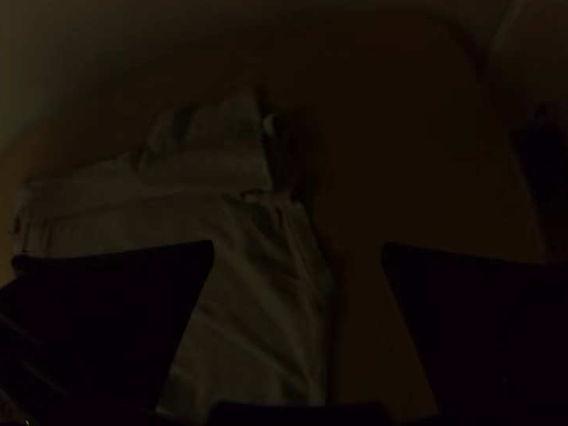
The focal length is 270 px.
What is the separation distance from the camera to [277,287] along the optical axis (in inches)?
10.60

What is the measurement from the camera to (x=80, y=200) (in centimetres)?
33.4

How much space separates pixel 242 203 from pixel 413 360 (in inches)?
9.92

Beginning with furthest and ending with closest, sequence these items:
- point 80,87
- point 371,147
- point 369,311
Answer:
point 80,87
point 371,147
point 369,311

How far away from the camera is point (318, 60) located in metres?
0.327

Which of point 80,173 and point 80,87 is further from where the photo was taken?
point 80,87

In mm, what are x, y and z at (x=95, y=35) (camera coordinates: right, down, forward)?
(-341, -293, 310)

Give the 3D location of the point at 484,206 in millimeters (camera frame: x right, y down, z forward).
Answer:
(228, 0, 248)

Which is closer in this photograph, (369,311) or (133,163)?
(369,311)

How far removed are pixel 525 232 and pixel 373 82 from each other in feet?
0.909

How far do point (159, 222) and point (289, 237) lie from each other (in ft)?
0.526

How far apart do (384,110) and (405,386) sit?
0.319m

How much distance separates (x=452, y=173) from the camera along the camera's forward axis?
26.4 cm

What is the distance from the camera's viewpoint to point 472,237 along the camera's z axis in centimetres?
24.4

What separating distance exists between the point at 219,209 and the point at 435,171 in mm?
247

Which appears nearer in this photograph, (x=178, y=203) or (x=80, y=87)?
(x=178, y=203)

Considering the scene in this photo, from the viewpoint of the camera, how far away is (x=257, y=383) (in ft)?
0.814

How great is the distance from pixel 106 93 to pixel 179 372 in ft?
1.561

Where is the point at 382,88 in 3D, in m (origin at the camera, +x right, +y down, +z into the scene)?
(0.124, -0.156, 0.301)

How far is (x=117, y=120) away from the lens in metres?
0.367

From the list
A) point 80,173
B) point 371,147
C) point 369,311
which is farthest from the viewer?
point 80,173

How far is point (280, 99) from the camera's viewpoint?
1.051 feet

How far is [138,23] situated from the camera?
0.320 metres
